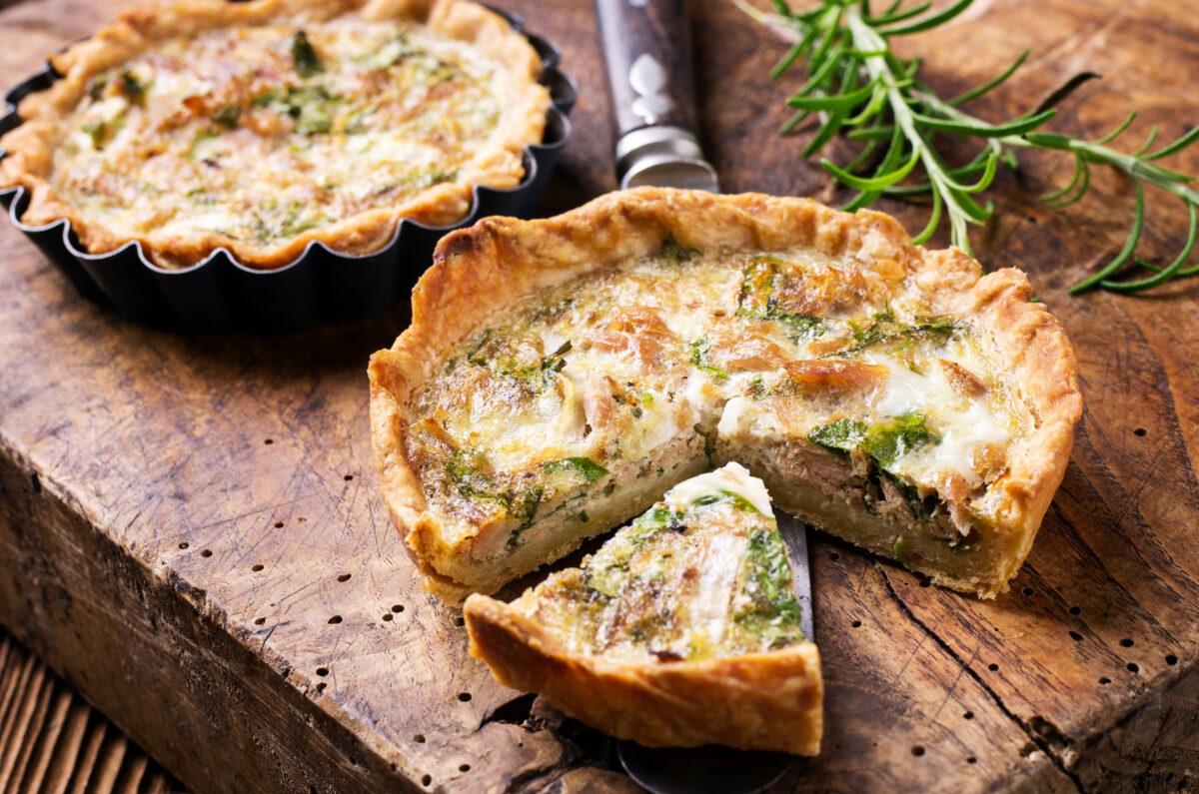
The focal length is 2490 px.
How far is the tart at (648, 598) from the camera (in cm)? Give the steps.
Opposite edges: (463, 611), (800, 611)
Actual span: about 5.1 cm
Span in the image = 800 - 463 = 337 px
Depth = focal length * actual span / span in the image = 2490 * 5.1 / 337 = 37.7 cm
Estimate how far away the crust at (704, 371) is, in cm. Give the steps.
Opposite edges: (372, 398), (1081, 393)
Actual span: about 11.9 cm
Span in the image = sqrt((1081 - 372)^2 + (398 - 393)^2) = 709 px
Depth = focal length * actual span / span in the image = 2490 * 11.9 / 709 = 41.8 cm
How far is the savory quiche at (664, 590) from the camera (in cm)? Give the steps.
Opposite edges: (463, 610), (800, 610)
Actual span: about 5.1 cm
Span in the image = 800 - 463 = 337 px
Depth = focal length * actual span / span in the image = 2490 * 5.1 / 337 = 37.7 cm
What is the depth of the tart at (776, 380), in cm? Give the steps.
Opposite edges: (367, 389), (1077, 385)
Actual span: about 11.9 cm
Span in the image = sqrt((1077 - 367)^2 + (389 - 385)^2) = 710 px
Depth = focal length * actual span / span in the image = 2490 * 11.9 / 710 = 41.7 cm
